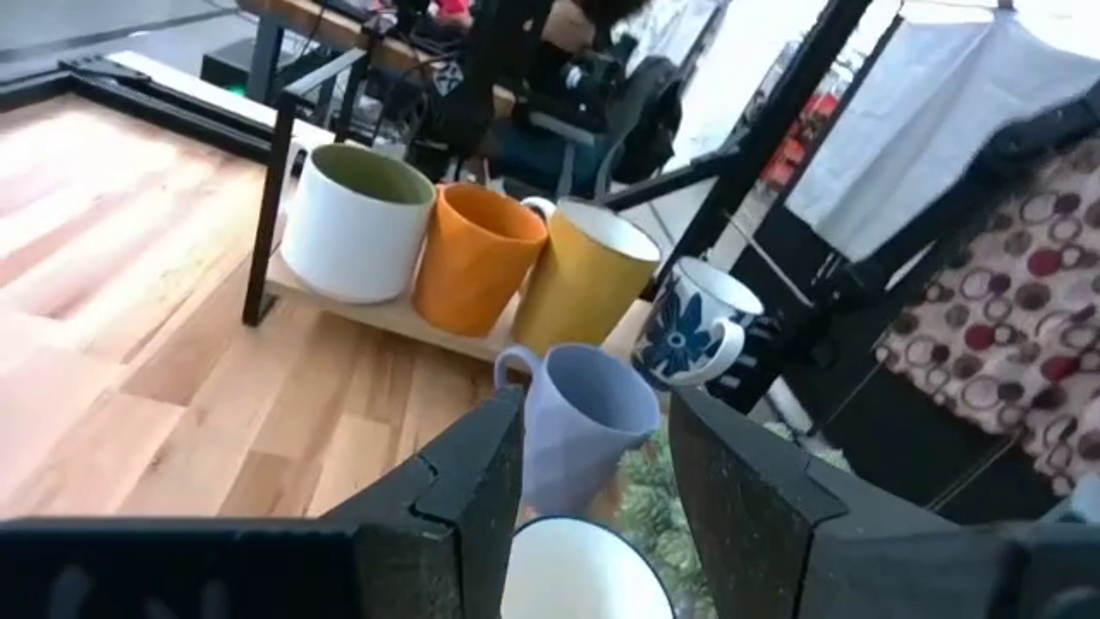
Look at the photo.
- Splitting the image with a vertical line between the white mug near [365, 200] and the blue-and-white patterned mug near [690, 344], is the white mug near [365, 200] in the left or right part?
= left
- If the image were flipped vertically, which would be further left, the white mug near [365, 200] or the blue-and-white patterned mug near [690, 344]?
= the white mug
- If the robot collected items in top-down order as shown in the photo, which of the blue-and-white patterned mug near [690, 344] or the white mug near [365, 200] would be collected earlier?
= the white mug
